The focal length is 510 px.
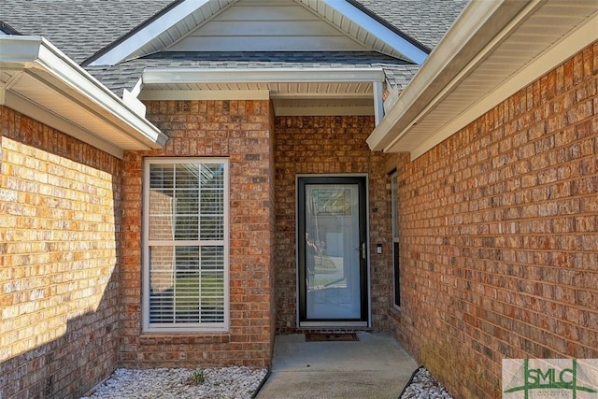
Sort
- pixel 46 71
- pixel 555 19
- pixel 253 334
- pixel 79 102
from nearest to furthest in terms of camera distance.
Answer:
pixel 555 19, pixel 46 71, pixel 79 102, pixel 253 334

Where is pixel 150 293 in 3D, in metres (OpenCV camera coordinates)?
(-1.63, 1.04, 5.58)

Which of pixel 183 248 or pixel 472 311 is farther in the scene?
pixel 183 248

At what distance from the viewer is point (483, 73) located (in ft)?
10.1

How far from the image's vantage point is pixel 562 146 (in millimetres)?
2627

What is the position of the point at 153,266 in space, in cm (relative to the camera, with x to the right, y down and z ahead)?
(-161, 74, 561)

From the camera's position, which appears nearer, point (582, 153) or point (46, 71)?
point (582, 153)

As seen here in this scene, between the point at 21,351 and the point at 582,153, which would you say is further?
the point at 21,351

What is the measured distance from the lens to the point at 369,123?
7254mm

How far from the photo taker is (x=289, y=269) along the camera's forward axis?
23.6ft

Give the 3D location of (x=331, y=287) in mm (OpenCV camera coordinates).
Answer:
(465, 1266, 7309)

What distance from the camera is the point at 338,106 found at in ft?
23.3

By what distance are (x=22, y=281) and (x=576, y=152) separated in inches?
139

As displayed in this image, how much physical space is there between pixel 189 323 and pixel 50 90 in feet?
10.1

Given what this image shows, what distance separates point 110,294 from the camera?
5.18 m

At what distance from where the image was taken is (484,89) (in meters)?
3.42

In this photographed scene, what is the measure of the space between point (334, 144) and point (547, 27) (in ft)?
16.0

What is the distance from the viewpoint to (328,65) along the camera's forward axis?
5406 millimetres

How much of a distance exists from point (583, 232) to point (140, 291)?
14.5 feet

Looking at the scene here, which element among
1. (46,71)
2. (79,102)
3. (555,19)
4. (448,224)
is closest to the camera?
(555,19)

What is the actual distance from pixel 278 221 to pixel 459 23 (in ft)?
16.2

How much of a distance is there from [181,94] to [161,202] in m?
1.21

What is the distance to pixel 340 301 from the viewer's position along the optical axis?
7.28 m
